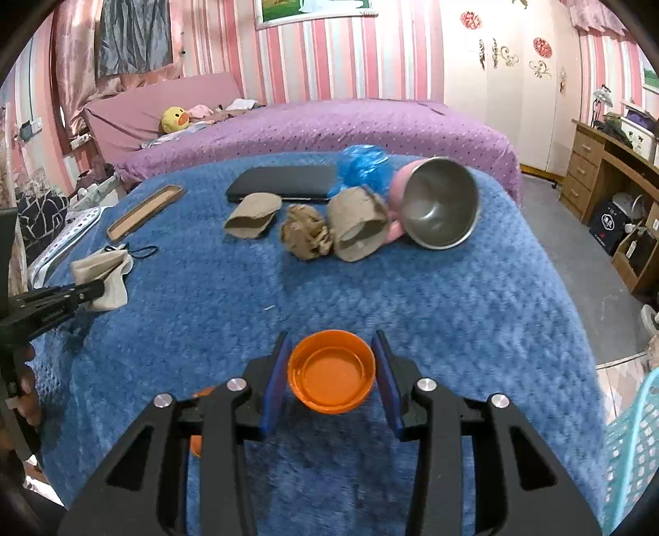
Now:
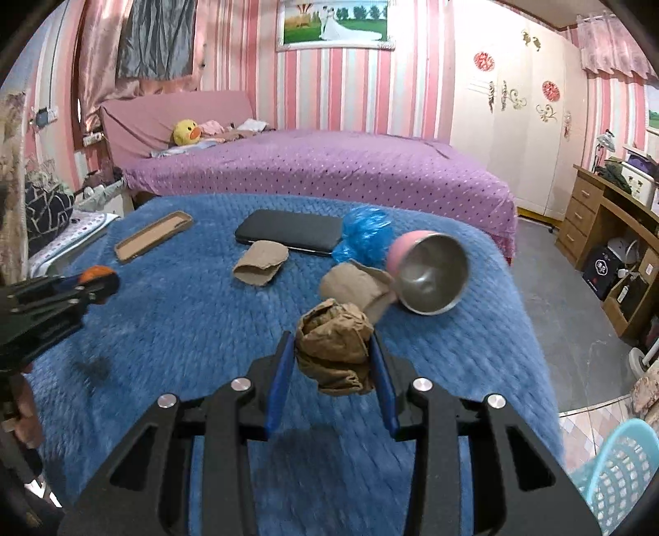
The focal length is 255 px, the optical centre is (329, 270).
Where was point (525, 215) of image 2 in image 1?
[527, 171]
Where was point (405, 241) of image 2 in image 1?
[406, 171]
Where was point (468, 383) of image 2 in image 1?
[494, 320]
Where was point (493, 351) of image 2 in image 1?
[516, 284]
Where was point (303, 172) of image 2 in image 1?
[296, 138]
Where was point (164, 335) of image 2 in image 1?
[155, 301]
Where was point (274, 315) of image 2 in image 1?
[269, 264]
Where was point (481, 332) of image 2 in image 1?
[500, 265]
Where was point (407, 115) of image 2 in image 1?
[397, 79]
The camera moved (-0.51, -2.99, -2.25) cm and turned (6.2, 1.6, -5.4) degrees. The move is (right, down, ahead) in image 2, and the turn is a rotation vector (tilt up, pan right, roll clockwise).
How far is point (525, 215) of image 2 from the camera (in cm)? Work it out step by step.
Match in image 1: (527, 171)
Lens distortion: too large to triangulate
Depth by eye ≈ 194.0 cm
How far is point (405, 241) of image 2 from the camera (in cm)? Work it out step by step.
Match in image 1: (406, 171)
Lens distortion: too large to triangulate
Depth by eye ≈ 22.7 cm
